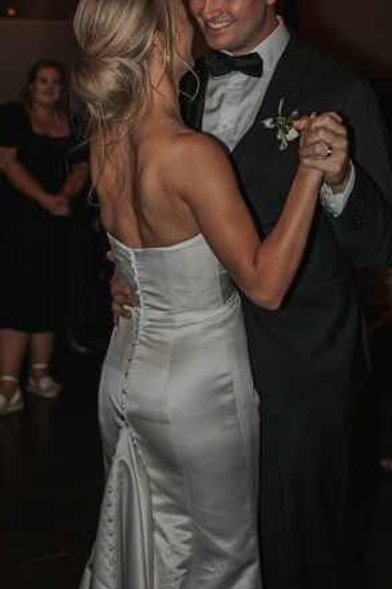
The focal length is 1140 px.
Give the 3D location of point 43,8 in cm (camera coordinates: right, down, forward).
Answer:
(-128, -239, 939)

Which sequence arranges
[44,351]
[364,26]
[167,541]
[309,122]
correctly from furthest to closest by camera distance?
[364,26] → [44,351] → [167,541] → [309,122]

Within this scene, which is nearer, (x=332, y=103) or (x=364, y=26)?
(x=332, y=103)

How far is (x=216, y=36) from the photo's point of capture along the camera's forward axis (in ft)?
7.35

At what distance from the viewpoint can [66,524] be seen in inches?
161

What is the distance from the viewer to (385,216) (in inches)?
81.5

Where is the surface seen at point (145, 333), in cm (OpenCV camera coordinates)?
(-9, 7, 209)

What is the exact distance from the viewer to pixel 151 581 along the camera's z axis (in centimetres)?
211

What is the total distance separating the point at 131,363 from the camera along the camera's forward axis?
6.91 ft

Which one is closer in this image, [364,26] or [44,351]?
[44,351]

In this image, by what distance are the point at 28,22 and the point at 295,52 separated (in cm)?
749

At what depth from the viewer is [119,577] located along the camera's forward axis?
210 centimetres

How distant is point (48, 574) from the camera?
3.65 m

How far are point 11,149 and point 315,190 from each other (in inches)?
154

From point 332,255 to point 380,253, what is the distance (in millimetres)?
134

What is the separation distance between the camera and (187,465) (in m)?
2.06

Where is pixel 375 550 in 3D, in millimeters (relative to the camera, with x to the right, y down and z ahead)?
(590, 839, 3806)

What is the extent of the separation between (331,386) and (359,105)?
1.79ft

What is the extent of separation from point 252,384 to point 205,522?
0.26 metres

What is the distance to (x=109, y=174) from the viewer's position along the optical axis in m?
2.02

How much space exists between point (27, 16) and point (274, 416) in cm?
771

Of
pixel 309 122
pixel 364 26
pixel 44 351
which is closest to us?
pixel 309 122

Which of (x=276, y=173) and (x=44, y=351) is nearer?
(x=276, y=173)
